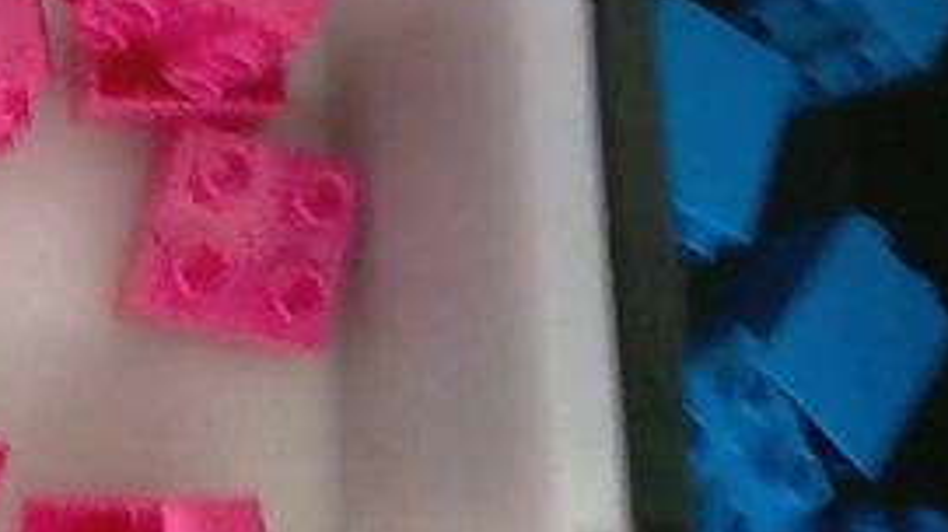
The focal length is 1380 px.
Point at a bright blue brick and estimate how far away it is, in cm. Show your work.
Location: (729, 89)
Edge pixels: (721, 20), (743, 243)
Size in the image = √((743 - 721)² + (243 - 20)²) = 224 px
Physical size ≈ 4.2 cm
Distance = focal length · physical size / size in the image = 1380 · 4.2 / 224 = 25.9 cm
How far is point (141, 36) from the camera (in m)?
0.206
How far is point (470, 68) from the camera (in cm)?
20.4
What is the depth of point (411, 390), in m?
0.214
